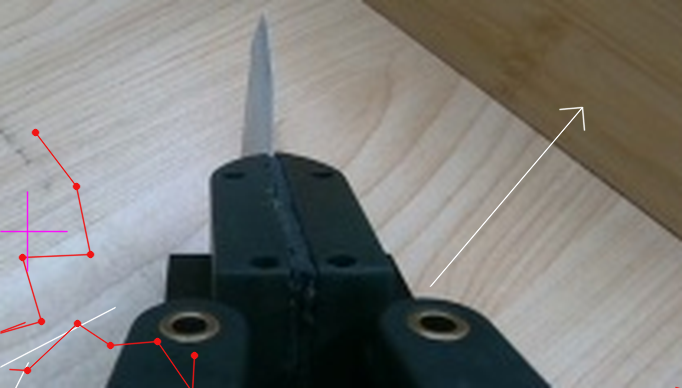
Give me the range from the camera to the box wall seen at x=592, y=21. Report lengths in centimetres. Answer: 21.8 cm
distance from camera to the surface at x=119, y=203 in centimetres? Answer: 18.6 cm
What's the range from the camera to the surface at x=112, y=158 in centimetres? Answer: 19.5 cm
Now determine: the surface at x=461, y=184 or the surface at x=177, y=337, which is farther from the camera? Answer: the surface at x=461, y=184
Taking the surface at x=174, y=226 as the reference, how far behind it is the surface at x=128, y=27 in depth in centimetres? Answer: 4.4 cm
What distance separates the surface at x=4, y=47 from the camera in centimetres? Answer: 21.2 cm
